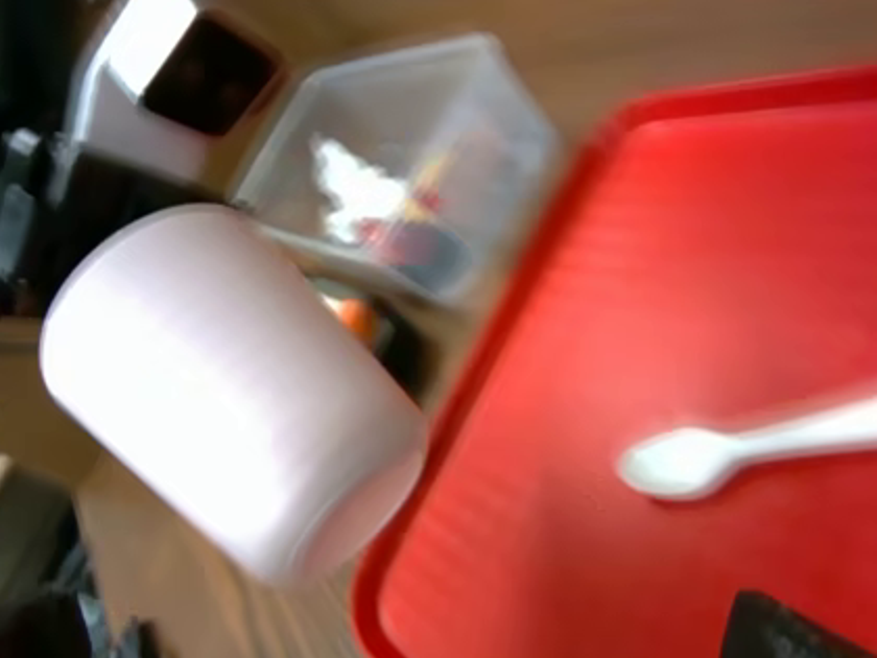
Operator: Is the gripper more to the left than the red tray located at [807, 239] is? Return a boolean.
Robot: true
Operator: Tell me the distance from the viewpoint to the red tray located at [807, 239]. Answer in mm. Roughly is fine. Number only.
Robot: 337
